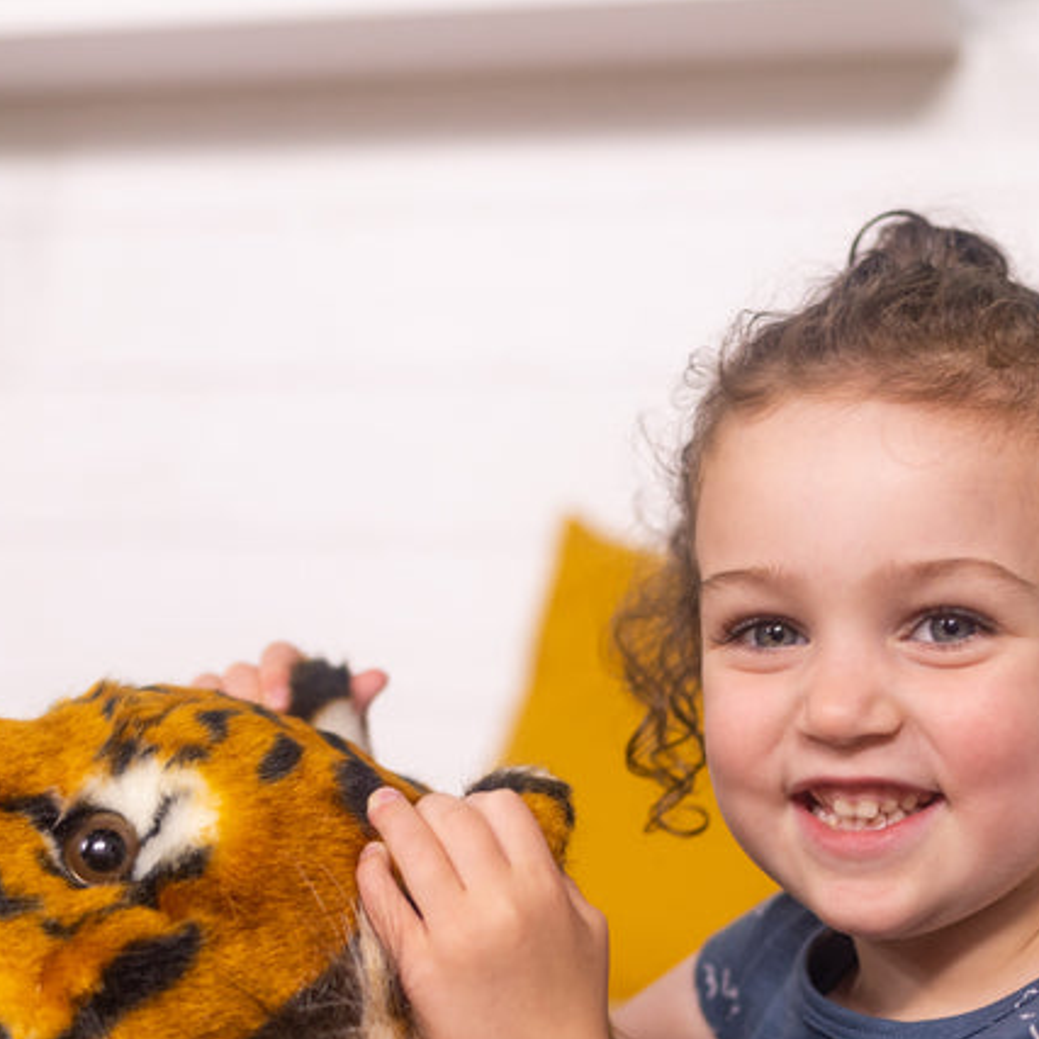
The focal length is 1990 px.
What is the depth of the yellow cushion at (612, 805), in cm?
134.3
